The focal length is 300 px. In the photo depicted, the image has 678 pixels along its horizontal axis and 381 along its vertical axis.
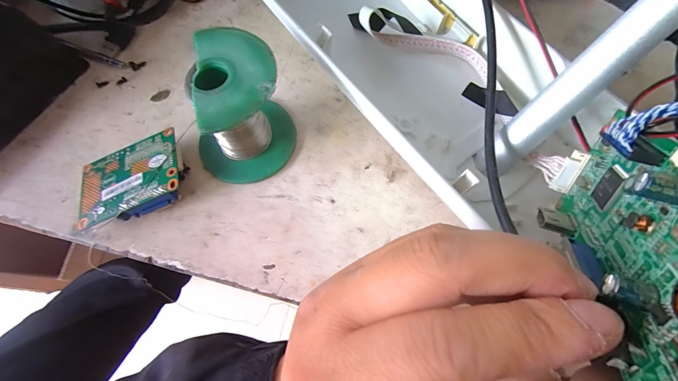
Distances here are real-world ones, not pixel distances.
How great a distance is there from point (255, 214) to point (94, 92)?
0.548ft

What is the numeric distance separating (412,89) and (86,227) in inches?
8.97

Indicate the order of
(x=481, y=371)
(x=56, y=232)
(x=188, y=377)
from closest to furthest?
(x=481, y=371), (x=188, y=377), (x=56, y=232)

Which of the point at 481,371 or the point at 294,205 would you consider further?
the point at 294,205

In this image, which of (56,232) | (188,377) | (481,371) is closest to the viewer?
(481,371)

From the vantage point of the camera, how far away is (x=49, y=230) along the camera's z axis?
0.193 meters

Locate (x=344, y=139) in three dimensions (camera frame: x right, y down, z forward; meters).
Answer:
(0.004, -0.037, 0.215)

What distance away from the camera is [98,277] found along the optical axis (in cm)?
40.0

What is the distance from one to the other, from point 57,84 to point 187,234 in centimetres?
18.7

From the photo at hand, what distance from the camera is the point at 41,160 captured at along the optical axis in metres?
0.213

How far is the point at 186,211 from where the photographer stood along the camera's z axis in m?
0.198

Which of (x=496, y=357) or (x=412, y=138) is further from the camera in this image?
(x=412, y=138)

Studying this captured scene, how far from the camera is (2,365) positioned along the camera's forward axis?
30.6 cm

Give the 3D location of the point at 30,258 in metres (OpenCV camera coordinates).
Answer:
(-0.657, 0.146, 0.629)

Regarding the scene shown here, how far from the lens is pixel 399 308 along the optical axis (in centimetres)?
8.3

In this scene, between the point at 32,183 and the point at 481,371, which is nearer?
the point at 481,371

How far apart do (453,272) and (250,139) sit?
155mm

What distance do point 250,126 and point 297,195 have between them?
5.4 cm

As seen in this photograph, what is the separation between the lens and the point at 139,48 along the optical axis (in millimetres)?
250

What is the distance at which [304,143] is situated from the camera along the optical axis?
8.44 inches

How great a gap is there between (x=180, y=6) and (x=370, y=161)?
0.215 metres

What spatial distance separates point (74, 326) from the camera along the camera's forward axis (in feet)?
1.124

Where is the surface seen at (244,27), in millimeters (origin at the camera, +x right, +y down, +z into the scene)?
(-83, -143, 259)
